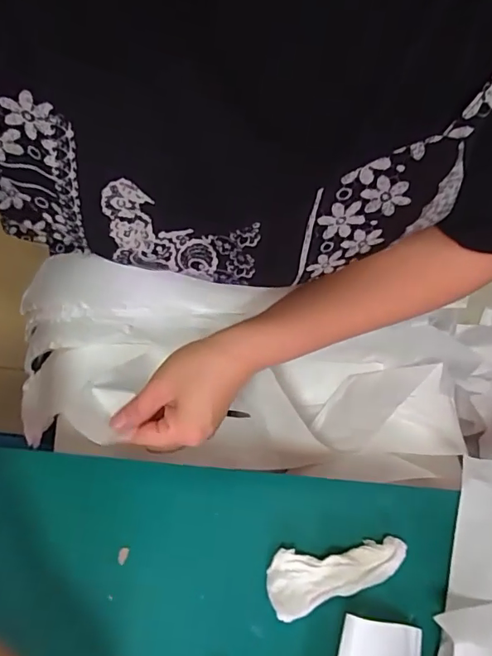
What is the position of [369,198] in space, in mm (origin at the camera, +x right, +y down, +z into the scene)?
(63, -67, 261)

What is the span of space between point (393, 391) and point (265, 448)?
0.442 ft

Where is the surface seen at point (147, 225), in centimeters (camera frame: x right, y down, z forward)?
(-5.6, -5.8, 28.8)

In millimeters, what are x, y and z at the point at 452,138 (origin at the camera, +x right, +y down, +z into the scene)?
(89, -81, 218)

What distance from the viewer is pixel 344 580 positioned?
0.342 metres

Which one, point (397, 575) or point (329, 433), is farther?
point (329, 433)

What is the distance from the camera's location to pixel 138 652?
331 millimetres

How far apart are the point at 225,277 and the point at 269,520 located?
0.174 meters

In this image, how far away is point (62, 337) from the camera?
0.508m

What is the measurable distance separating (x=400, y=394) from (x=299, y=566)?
7.95 inches

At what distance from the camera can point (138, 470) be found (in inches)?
14.61

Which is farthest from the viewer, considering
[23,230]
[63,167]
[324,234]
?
[23,230]

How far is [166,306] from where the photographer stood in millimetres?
439

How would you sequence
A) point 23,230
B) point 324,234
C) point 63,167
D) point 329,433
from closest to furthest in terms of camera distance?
point 63,167 < point 324,234 < point 23,230 < point 329,433

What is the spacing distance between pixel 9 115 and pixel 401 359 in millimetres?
419

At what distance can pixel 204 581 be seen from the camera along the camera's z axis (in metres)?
0.349

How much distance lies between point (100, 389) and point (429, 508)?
26.7 centimetres

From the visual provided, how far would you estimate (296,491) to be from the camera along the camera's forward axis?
363 millimetres

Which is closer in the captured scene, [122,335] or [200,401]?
[200,401]

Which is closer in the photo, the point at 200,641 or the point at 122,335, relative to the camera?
the point at 200,641

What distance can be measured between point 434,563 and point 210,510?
157 millimetres

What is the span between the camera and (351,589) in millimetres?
342

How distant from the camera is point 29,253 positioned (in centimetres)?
115.1
